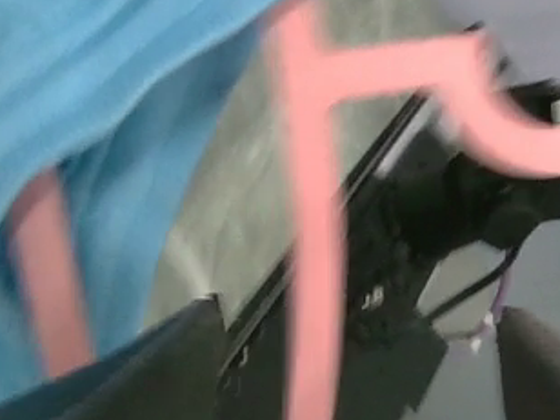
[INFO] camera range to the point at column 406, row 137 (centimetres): 56
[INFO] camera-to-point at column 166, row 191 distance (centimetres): 26
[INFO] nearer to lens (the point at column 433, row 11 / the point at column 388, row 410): point at column 388, row 410
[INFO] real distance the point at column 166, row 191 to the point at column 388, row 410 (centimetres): 25
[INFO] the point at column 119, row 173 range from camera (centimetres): 26
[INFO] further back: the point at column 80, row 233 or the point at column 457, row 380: point at column 457, row 380
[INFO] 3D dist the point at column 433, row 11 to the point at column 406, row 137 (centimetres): 18
